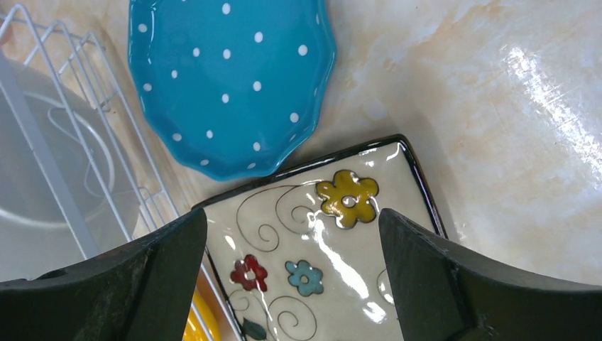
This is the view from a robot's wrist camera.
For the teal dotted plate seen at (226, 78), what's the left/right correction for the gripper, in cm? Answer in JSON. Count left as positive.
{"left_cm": 5.7}

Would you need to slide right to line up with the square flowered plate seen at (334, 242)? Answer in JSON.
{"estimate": true}

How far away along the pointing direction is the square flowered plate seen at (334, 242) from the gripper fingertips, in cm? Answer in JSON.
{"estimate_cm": 3.4}

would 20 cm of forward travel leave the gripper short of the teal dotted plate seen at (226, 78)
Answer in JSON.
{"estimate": false}

